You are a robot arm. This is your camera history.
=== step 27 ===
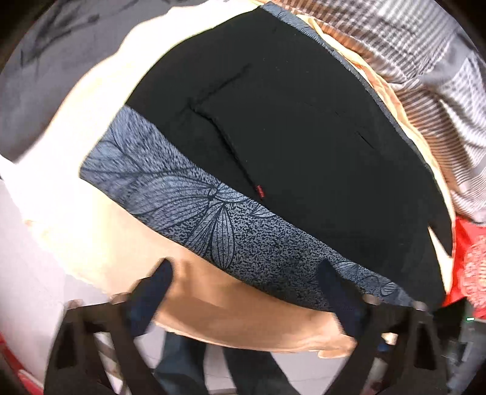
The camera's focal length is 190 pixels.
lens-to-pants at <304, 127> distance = 17.7 centimetres.
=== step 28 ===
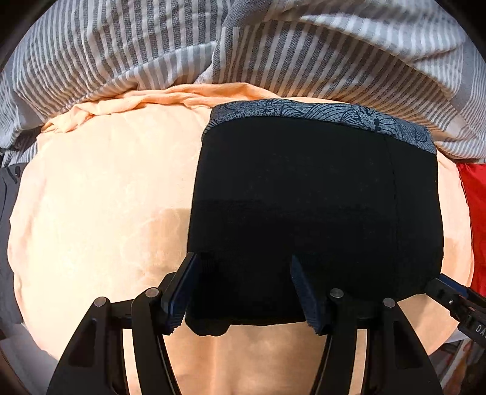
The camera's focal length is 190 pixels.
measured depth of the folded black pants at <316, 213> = 11.7 centimetres.
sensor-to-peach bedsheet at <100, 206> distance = 20.0 centimetres.
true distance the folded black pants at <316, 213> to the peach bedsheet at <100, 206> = 25.6 centimetres.
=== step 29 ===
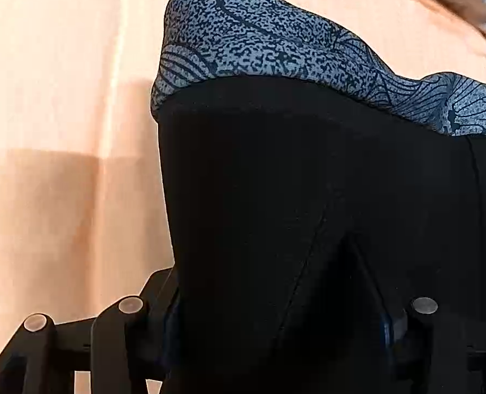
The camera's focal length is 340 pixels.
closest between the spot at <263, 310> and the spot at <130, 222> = The spot at <263, 310>.
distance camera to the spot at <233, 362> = 9.1 centimetres.
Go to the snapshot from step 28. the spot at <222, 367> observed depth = 16.9 centimetres.
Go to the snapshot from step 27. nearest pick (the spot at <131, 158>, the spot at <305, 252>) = The spot at <131, 158>.
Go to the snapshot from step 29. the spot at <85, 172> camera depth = 19.7 centimetres.
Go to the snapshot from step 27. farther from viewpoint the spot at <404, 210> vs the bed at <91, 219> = The spot at <404, 210>.
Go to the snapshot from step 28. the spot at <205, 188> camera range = 12.7 centimetres.
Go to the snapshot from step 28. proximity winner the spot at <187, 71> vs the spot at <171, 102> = The spot at <187, 71>.
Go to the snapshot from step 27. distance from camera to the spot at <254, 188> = 15.6 centimetres.
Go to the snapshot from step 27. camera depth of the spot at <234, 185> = 15.2 centimetres.
